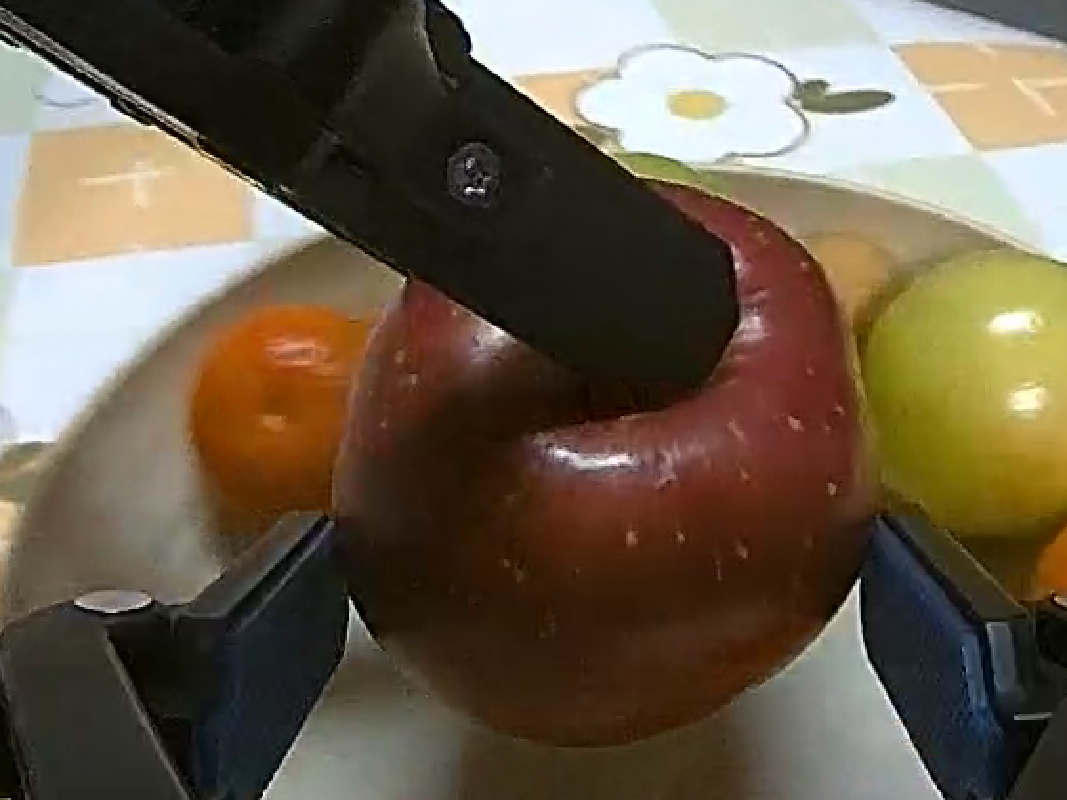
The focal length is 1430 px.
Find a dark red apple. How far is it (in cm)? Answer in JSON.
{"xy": [579, 566], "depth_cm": 11.9}
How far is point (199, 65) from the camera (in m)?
0.077
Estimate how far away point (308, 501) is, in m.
0.215
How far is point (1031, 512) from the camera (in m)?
0.202
